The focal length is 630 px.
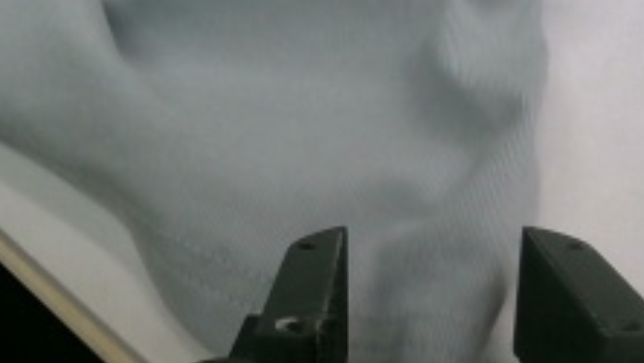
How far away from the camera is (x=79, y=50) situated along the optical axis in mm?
182

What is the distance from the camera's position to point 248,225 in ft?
0.416

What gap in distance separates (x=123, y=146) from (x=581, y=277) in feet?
0.370

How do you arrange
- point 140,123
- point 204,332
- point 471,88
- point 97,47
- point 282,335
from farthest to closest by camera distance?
point 97,47, point 140,123, point 471,88, point 204,332, point 282,335

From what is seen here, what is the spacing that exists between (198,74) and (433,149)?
0.075m

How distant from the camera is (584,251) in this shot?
0.083 m

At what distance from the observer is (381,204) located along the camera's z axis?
124 millimetres

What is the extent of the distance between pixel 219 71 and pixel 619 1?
0.112m

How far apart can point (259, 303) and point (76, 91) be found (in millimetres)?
95

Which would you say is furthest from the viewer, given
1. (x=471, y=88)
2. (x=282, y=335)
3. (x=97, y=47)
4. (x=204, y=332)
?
(x=97, y=47)

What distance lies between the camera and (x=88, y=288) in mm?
125

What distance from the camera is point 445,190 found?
12.1 cm

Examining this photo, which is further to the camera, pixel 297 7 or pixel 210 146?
pixel 297 7

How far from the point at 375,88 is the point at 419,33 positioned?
2.1 centimetres

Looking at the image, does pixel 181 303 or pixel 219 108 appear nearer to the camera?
pixel 181 303

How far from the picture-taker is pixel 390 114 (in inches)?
5.86

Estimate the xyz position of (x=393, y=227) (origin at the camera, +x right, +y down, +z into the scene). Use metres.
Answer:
(0.013, 0.009, 0.117)

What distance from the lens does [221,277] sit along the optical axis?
116mm

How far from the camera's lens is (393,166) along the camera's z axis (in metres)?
0.132

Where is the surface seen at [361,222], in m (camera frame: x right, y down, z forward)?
(0.008, 0.008, 0.121)

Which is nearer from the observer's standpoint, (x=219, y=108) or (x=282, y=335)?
(x=282, y=335)

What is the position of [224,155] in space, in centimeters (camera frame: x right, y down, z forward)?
(-2.2, -0.6, 14.6)

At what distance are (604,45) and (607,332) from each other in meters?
0.119
